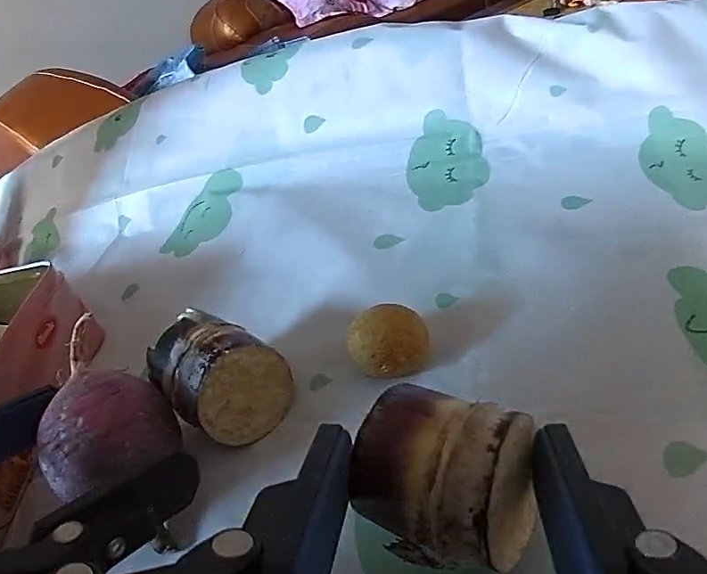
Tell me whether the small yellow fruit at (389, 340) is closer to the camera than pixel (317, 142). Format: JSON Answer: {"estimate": true}
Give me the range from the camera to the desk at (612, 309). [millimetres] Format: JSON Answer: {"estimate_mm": 174}
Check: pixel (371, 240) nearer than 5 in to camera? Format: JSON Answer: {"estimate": false}
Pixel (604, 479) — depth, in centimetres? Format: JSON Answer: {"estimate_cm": 13.0}
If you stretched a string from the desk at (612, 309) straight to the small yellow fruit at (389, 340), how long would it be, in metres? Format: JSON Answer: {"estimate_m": 0.078}
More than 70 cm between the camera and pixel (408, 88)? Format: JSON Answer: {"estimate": false}
